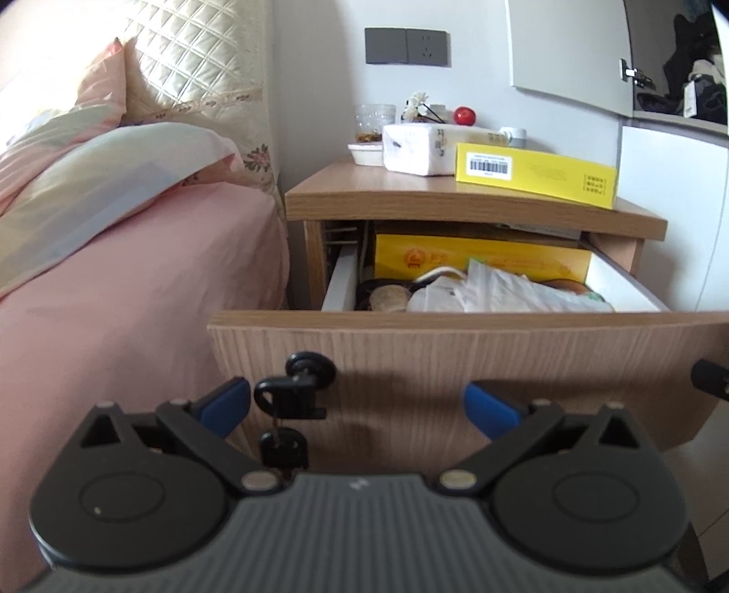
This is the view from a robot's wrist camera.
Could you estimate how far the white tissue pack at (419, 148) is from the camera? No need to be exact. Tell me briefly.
The white tissue pack at (419, 148) sits about 33 cm away.
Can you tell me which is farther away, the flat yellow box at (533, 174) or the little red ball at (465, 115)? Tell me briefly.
The little red ball, by depth.
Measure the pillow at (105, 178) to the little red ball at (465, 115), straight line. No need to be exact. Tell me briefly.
The distance is about 43 cm.
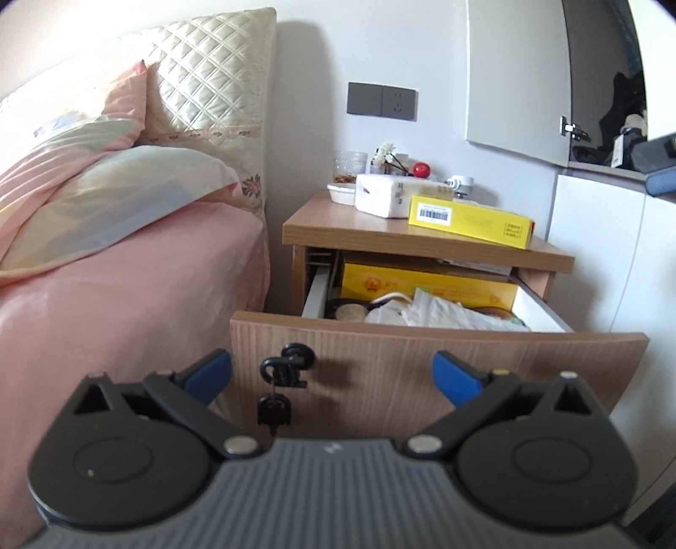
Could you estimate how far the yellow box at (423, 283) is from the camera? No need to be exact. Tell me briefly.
The yellow box at (423, 283) sits about 41 cm away.
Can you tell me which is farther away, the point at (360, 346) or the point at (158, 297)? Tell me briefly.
The point at (158, 297), by depth.
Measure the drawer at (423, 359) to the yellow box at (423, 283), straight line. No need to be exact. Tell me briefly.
The distance is about 22 cm.
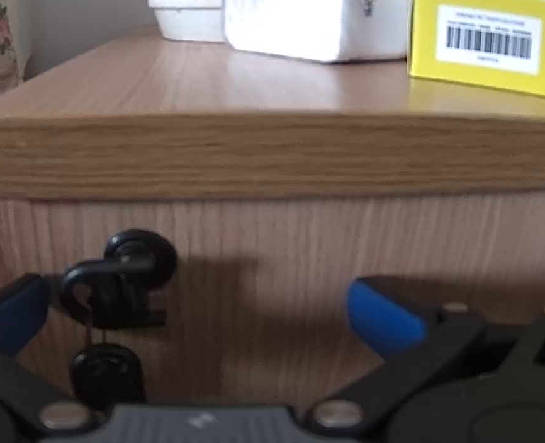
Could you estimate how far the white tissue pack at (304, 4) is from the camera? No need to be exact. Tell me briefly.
The white tissue pack at (304, 4) sits about 19 cm away.
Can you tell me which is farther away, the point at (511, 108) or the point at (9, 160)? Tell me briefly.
The point at (511, 108), by depth.
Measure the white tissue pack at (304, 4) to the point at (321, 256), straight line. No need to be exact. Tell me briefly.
The distance is about 12 cm.
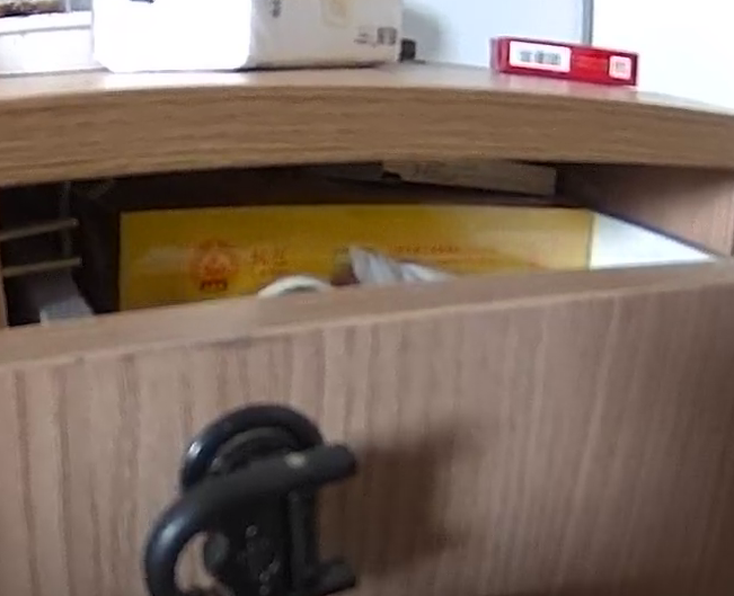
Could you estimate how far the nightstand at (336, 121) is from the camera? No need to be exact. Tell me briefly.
The nightstand at (336, 121) sits about 26 cm away.
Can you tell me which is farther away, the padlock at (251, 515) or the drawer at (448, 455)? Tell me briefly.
The drawer, by depth.
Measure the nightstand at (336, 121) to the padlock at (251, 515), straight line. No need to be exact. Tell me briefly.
The distance is about 17 cm.
